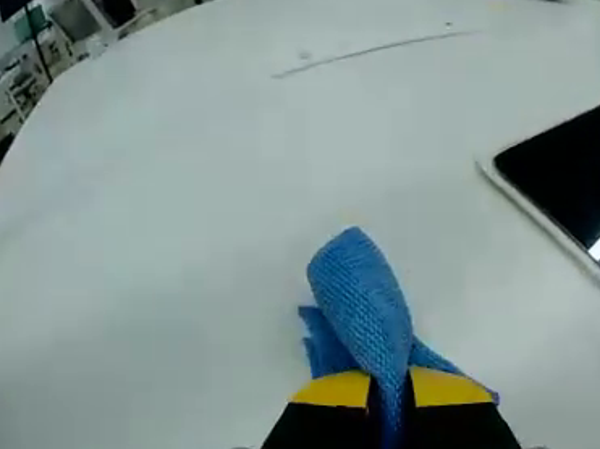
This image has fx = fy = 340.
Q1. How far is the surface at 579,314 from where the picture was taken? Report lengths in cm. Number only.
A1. 11.4

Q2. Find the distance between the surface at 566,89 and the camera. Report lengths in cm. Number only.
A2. 22.8

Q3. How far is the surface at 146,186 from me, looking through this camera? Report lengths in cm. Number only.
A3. 24.0

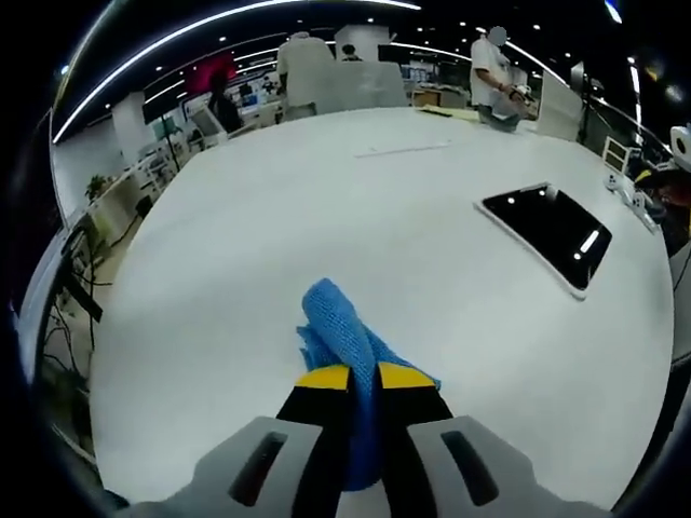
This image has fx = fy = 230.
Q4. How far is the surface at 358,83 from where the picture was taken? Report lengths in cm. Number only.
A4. 77.4

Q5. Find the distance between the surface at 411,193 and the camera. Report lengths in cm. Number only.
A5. 26.4

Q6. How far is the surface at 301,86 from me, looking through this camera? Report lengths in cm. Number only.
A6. 75.4

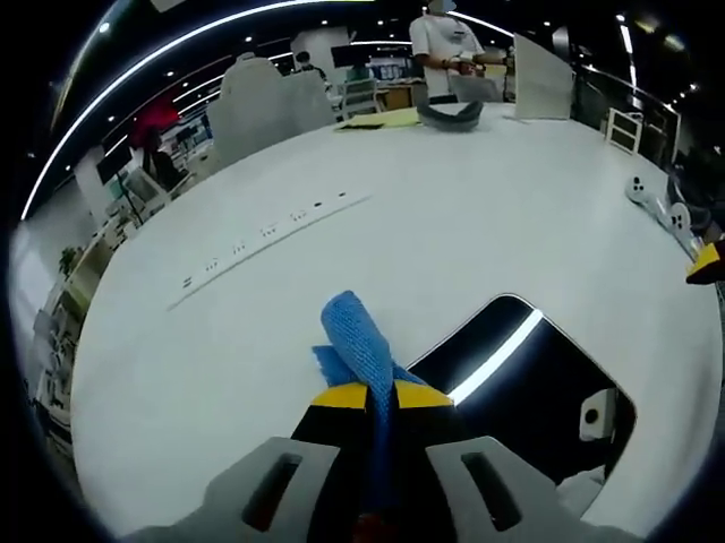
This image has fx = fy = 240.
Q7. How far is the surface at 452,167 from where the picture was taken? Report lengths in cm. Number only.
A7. 31.9

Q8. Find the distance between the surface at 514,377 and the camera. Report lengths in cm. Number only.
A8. 11.5

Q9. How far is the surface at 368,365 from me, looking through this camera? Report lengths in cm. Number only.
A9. 10.6

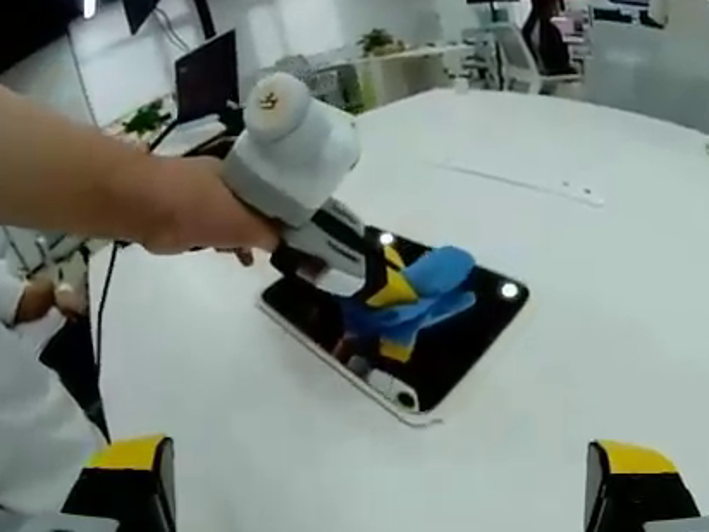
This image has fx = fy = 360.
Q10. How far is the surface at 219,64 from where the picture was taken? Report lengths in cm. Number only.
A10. 77.7

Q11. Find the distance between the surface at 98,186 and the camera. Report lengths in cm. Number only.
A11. 15.9

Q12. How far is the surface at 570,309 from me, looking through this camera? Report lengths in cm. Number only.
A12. 26.1

